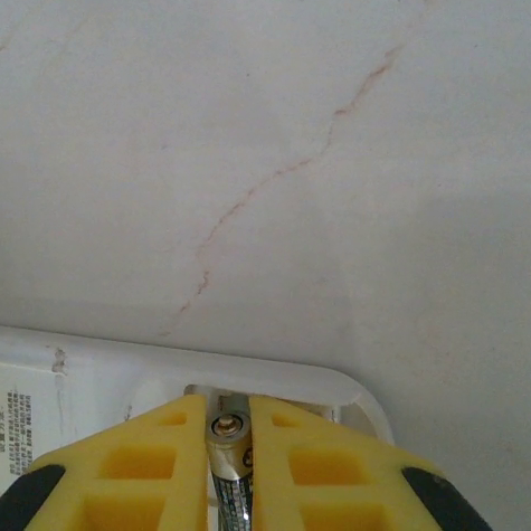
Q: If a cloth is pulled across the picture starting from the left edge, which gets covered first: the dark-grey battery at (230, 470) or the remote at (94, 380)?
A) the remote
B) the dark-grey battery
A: A) the remote
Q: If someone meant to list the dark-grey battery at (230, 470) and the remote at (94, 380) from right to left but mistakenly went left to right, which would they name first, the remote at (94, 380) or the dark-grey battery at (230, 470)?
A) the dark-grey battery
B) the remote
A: B) the remote
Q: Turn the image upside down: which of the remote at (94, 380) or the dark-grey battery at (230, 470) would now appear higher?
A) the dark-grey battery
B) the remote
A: A) the dark-grey battery
